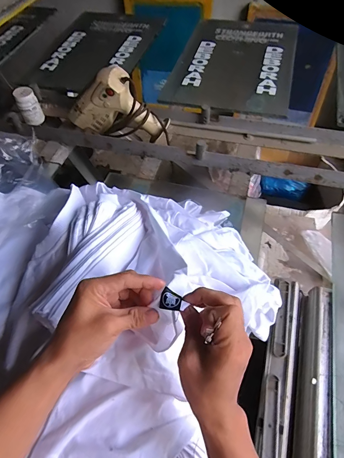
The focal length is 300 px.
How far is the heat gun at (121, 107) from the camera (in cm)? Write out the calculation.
Opposite edges: (86, 89), (156, 141)
True span ≈ 23.4 cm
Apparent span = √((156 − 86)² + (141 − 89)²) = 87 px
Depth = focal length × true span / apparent span = 300 × 23.4 / 87 = 80.7 cm
